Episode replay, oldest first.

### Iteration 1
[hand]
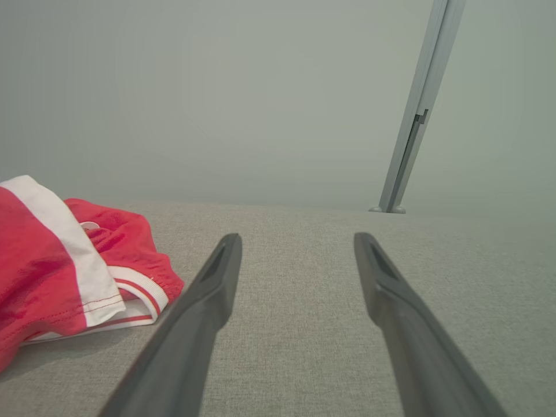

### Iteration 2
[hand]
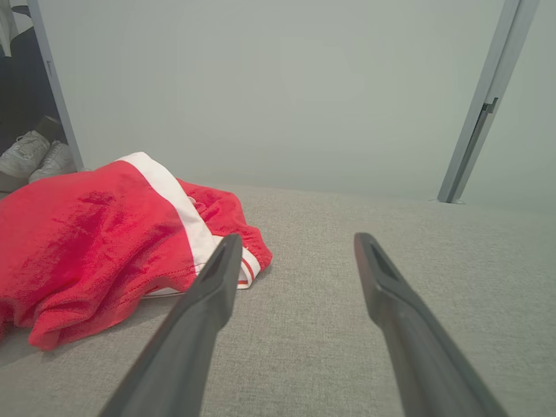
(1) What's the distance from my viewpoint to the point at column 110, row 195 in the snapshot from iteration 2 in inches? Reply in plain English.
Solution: The point at column 110, row 195 in the snapshot from iteration 2 appears at a camera distance of 9.1 inches.
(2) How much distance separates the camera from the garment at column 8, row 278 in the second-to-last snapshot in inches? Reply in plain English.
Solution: Relative to the camera, the garment at column 8, row 278 in the second-to-last snapshot sits at a depth of 7.5 inches.
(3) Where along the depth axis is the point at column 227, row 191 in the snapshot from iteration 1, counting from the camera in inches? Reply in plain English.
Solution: Seen from the camera, the point at column 227, row 191 in the snapshot from iteration 1 lies at a depth of 29.3 inches.
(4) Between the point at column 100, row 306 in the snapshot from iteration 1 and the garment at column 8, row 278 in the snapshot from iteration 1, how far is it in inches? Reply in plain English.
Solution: The straight-line distance between the garment at column 8, row 278 in the snapshot from iteration 1 and the point at column 100, row 306 in the snapshot from iteration 1 is 2.3 inches.
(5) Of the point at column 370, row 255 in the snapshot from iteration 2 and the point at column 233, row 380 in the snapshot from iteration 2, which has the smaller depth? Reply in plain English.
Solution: Depth-wise, of the point at column 370, row 255 in the snapshot from iteration 2 and the point at column 233, row 380 in the snapshot from iteration 2, the nearer is the point at column 370, row 255 in the snapshot from iteration 2.
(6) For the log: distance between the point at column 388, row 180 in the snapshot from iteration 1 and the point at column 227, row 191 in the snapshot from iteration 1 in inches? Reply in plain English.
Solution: The Euclidean distance from the point at column 388, row 180 in the snapshot from iteration 1 to the point at column 227, row 191 in the snapshot from iteration 1 measures 16.7 inches.
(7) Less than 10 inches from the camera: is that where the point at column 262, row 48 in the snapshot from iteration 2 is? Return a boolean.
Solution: False
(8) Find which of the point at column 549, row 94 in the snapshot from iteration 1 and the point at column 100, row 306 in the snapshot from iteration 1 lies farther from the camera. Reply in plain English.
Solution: Of the point at column 549, row 94 in the snapshot from iteration 1 and the point at column 100, row 306 in the snapshot from iteration 1, the one farther from the camera is the point at column 549, row 94 in the snapshot from iteration 1.
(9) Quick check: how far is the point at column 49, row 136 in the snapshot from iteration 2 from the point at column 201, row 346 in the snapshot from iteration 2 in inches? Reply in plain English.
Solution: A string stretched from the point at column 49, row 136 in the snapshot from iteration 2 to the point at column 201, row 346 in the snapshot from iteration 2 would measure 62.0 inches.
